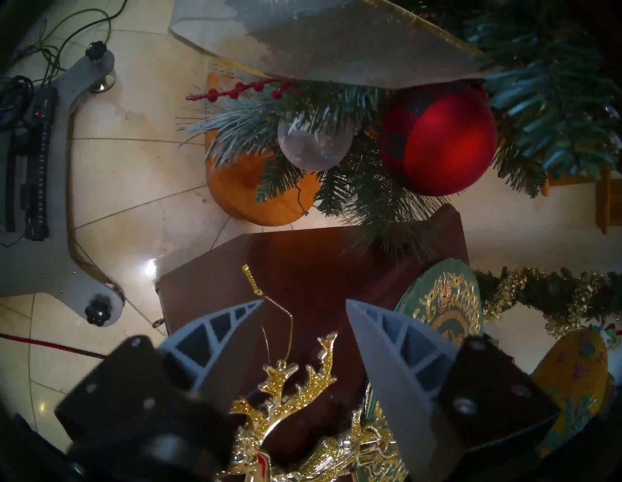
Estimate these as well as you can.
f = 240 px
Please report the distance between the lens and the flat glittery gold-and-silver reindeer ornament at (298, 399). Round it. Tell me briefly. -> Maybe 11 centimetres.
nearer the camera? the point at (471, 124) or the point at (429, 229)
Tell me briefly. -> The point at (471, 124) is the nearer one.
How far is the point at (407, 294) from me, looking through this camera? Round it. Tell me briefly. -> About 18 centimetres.
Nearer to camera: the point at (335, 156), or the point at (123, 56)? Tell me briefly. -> The point at (335, 156) is the nearer one.
